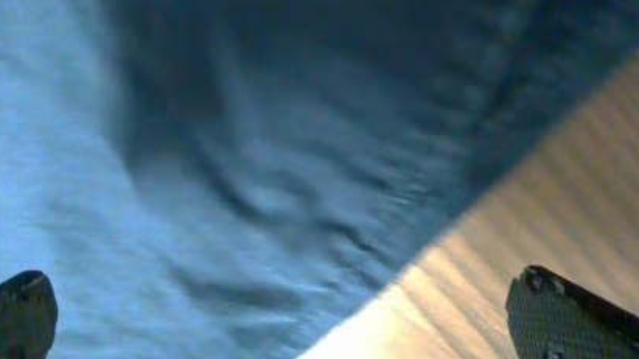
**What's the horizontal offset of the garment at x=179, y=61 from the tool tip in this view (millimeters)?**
22 millimeters left

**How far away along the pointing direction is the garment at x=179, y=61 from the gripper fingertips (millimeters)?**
37 millimeters

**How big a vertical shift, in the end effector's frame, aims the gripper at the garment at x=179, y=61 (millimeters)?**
33 millimeters up

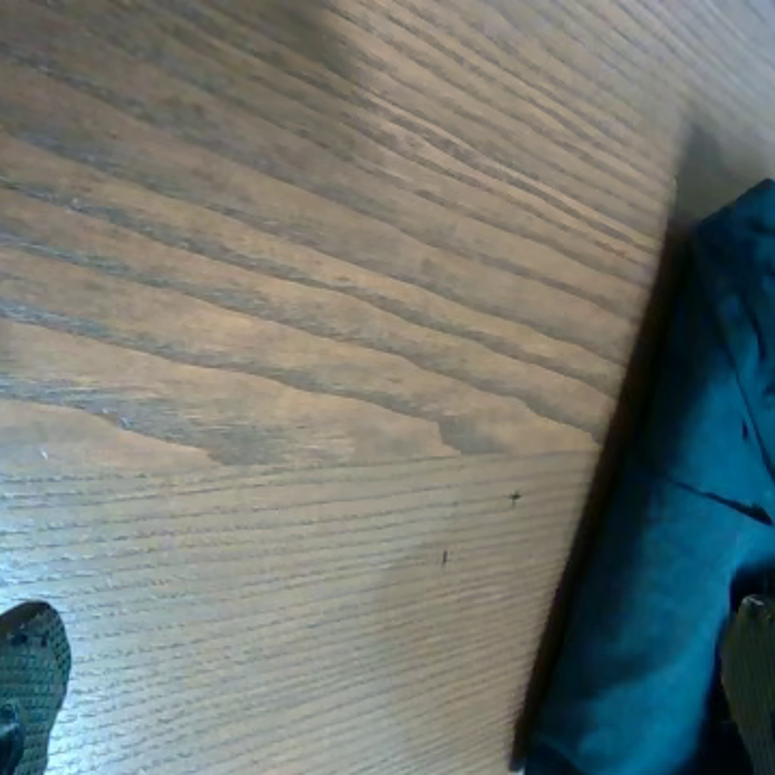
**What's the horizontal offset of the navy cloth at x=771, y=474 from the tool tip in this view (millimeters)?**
159 millimeters right

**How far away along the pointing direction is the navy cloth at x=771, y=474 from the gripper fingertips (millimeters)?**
178 millimeters

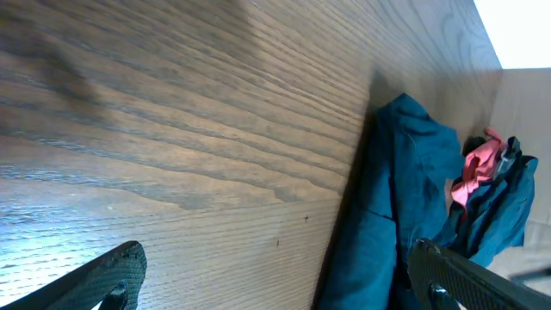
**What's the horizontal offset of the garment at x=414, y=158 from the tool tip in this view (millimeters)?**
138 millimeters right

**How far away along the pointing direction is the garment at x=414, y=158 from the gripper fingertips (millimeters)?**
181 millimeters

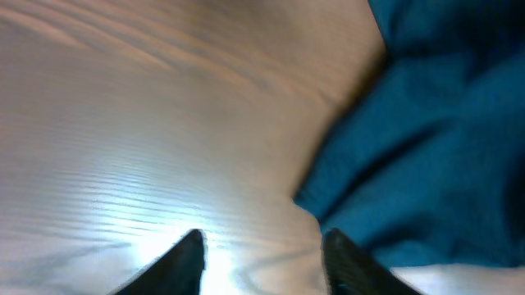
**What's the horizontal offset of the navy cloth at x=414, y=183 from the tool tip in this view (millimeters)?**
194 millimeters right

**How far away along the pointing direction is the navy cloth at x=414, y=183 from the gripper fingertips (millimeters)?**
218 millimeters

